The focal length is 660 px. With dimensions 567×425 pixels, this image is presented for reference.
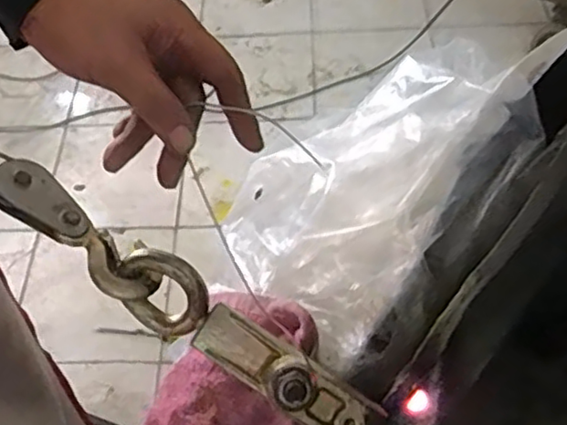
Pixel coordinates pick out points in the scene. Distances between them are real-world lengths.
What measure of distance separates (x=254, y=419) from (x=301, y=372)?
0.337ft

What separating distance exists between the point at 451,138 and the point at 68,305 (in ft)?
3.52

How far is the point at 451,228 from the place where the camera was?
51.0 centimetres

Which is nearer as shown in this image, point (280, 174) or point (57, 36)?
point (57, 36)

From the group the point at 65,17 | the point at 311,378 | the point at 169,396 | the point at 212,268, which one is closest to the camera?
the point at 65,17

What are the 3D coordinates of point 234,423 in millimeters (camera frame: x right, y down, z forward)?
(-38, 161, 499)

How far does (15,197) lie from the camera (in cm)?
45.5

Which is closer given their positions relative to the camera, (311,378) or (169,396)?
(311,378)

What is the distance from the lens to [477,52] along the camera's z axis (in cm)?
65.6

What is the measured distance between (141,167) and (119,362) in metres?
0.47

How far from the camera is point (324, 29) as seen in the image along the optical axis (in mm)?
1932

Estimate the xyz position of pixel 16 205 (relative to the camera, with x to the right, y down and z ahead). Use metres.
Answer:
(-0.188, -0.005, 0.454)

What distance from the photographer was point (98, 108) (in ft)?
5.42

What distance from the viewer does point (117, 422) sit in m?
1.20

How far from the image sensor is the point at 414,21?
1.88 metres

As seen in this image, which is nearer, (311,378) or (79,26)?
(79,26)

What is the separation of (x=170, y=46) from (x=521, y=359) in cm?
55.4

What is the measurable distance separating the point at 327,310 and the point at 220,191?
98.5 centimetres

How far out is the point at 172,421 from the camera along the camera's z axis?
1.665 ft

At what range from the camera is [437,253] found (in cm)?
50.5

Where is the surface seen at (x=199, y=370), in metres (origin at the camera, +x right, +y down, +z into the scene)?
(-0.067, 0.126, 0.519)

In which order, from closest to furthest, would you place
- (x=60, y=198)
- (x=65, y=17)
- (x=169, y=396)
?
(x=65, y=17), (x=60, y=198), (x=169, y=396)

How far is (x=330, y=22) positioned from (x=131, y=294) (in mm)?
1638
